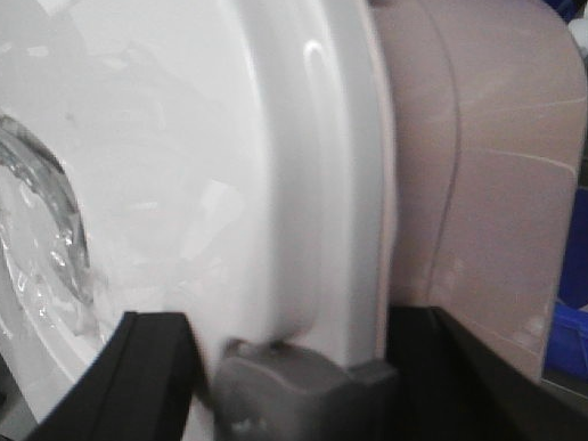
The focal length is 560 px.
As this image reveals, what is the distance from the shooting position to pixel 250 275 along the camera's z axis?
0.095 meters

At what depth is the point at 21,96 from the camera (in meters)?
0.162

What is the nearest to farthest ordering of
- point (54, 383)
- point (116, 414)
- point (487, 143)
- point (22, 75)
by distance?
point (116, 414)
point (487, 143)
point (22, 75)
point (54, 383)

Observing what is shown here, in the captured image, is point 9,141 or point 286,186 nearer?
point 286,186

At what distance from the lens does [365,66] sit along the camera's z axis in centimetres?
8.6

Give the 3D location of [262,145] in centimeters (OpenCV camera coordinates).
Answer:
(-0.5, -1.2, 8.7)

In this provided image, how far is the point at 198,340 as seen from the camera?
0.109 meters

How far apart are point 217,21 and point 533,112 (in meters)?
0.068

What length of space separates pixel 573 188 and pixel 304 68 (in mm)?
82

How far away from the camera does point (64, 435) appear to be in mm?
75

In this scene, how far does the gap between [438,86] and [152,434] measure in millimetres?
74

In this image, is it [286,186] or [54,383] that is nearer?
[286,186]

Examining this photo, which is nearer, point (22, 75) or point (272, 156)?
point (272, 156)

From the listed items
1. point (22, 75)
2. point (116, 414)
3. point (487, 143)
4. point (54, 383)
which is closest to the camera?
point (116, 414)

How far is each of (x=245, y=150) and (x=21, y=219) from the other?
0.141 metres

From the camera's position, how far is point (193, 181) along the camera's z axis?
0.343 ft

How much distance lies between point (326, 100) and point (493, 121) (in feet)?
0.139

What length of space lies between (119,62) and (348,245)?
62 millimetres

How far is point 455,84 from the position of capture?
104mm

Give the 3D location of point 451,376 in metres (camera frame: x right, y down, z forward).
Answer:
(0.025, 0.025, 0.093)

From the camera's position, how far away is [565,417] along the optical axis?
77 millimetres

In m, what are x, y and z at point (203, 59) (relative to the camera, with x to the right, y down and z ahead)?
(-0.015, -0.027, 0.093)

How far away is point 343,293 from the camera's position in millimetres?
93
